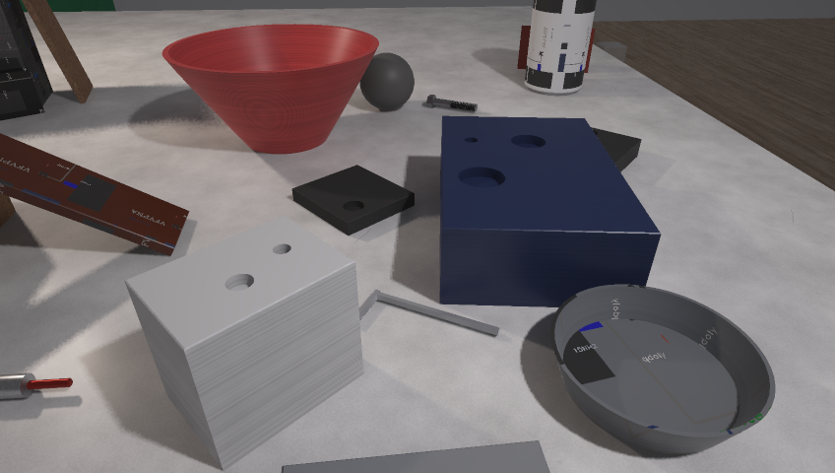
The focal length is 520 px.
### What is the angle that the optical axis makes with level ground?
33°

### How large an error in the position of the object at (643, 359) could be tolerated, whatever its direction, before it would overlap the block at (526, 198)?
0.6 centimetres

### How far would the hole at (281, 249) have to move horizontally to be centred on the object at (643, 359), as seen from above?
16.1 centimetres

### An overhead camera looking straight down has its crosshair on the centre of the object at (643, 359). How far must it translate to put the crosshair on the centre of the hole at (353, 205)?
20.8 centimetres

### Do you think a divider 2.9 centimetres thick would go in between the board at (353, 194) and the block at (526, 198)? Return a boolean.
false

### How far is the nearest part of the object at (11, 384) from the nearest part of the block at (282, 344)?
4.3 centimetres

